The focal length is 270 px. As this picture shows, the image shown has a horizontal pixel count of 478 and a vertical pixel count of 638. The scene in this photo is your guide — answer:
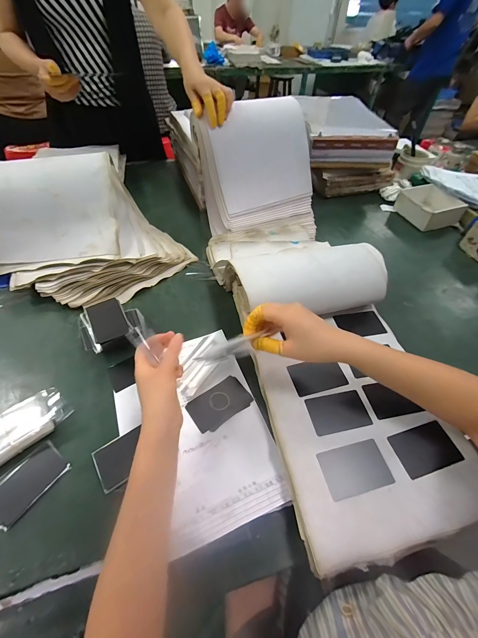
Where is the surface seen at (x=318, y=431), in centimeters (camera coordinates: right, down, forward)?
(11.1, 15.7, 37.8)

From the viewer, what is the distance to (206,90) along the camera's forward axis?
23.51 inches

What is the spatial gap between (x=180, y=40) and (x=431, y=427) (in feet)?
3.129

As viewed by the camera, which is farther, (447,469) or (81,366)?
(81,366)

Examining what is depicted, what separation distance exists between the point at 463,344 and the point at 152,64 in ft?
7.449

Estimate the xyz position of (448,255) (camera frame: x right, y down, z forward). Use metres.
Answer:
(0.547, -0.166, 0.709)

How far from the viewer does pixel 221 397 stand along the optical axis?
43.8 cm

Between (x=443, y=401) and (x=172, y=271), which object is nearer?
(x=443, y=401)

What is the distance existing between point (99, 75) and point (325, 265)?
0.946 meters

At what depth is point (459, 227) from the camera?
2.528 feet

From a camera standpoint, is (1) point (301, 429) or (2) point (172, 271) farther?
(2) point (172, 271)

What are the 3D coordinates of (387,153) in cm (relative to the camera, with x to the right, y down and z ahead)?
(43.2, -48.0, 79.1)

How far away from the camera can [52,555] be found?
32.0 centimetres

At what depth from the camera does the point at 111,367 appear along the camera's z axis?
0.475m

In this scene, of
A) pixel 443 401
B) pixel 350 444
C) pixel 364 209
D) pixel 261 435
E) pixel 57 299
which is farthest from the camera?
pixel 364 209

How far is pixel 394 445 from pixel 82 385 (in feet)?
1.562

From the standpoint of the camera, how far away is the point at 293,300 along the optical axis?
0.430 meters

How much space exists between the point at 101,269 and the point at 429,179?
954 mm

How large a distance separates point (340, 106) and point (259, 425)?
1.045m

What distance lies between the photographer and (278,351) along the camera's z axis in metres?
0.350

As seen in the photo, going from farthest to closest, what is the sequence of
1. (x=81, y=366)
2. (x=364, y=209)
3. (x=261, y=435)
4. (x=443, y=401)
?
(x=364, y=209) → (x=81, y=366) → (x=261, y=435) → (x=443, y=401)

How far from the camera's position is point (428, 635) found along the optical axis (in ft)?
0.715

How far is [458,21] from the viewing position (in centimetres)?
176.8
